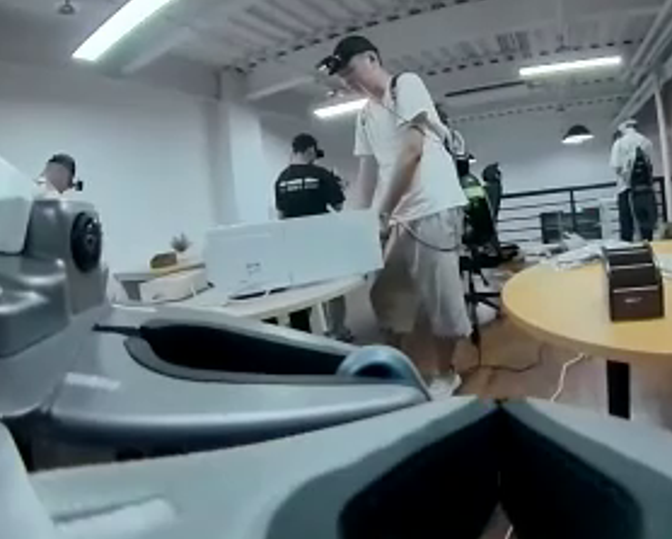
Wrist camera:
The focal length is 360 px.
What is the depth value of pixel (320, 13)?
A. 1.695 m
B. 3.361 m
B

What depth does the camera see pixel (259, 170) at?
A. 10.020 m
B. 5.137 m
B

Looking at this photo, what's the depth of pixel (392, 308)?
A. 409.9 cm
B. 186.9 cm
B

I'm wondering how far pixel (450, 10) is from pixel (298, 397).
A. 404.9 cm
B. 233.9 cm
A

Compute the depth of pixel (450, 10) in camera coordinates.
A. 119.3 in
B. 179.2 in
A

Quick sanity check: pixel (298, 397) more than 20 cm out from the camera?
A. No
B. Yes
A

